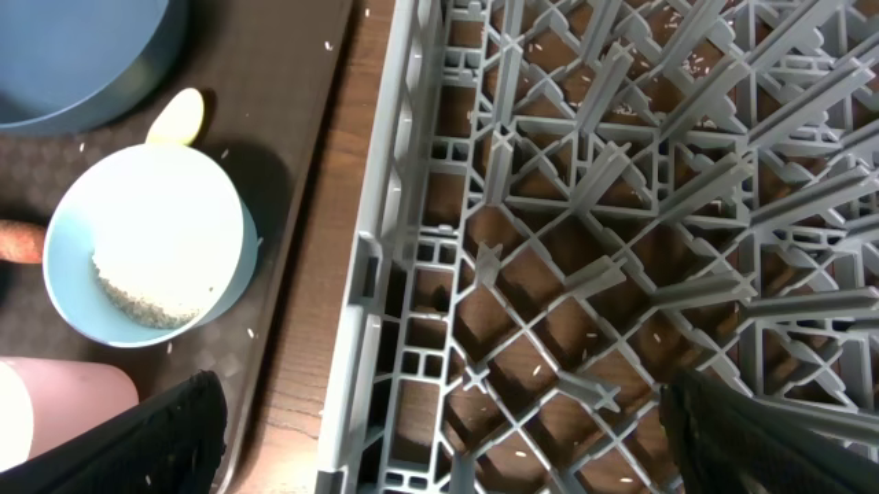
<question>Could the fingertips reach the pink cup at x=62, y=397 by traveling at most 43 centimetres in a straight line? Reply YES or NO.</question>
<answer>YES</answer>
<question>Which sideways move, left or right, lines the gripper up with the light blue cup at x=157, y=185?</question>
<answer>Left</answer>
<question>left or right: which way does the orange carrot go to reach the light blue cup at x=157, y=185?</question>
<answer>Right</answer>
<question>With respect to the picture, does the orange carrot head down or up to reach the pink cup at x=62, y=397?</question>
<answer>Down</answer>
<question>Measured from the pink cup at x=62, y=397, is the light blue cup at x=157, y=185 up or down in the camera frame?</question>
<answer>Up</answer>
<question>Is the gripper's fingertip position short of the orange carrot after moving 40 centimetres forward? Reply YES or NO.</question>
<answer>NO</answer>
